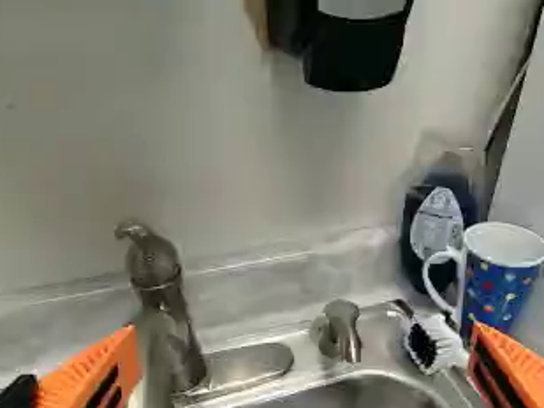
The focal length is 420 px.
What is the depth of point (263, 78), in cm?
44.0
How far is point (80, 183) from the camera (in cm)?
43.8
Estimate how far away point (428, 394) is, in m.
0.474
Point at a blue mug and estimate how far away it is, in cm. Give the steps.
Pixel: (500, 257)
Endpoints: (463, 238), (520, 310)
Size in pixels = √((520 − 463)² + (310 − 238)²) = 92 px
Real size ≈ 10.5 cm
Distance = focal length × real size ÷ size in pixels = 420 × 10.5 ÷ 92 = 47.9 cm
